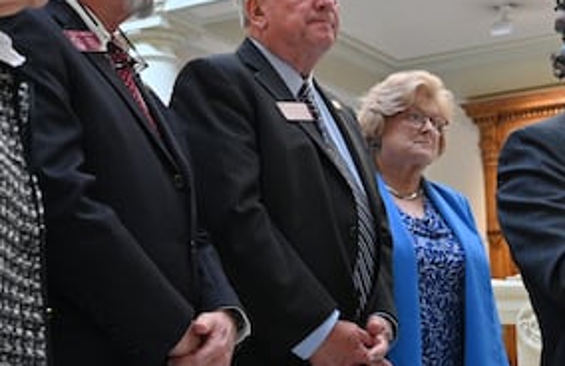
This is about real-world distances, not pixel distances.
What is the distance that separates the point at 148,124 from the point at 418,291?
3.33 ft

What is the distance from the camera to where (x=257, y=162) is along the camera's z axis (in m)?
2.14

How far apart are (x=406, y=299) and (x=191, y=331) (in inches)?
36.7

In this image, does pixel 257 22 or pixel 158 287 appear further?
pixel 257 22

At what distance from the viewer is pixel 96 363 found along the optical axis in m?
1.67

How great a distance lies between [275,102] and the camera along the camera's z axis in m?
2.26

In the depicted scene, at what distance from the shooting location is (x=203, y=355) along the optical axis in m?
1.74

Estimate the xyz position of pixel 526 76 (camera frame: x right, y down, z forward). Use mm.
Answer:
(2270, -989, 9983)

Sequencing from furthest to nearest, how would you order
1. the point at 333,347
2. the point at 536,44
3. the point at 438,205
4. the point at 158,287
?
the point at 536,44 > the point at 438,205 > the point at 333,347 > the point at 158,287

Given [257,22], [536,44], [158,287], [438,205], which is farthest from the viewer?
[536,44]

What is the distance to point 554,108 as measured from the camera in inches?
386

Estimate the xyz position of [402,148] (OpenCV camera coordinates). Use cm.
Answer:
(32, -9, 289)

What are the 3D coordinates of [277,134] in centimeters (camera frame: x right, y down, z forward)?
(-1, -10, 219)

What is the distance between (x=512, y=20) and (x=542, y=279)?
24.9 ft

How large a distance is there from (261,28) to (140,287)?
935 mm

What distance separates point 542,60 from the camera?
9.89 meters

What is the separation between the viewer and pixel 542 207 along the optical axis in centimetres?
193

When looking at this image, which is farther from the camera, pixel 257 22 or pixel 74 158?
pixel 257 22

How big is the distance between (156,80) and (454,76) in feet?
11.1

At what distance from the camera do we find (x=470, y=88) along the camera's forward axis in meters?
10.3

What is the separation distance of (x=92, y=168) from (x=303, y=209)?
0.51 metres

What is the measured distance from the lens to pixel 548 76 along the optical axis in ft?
32.3

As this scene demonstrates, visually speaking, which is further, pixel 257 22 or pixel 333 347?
pixel 257 22
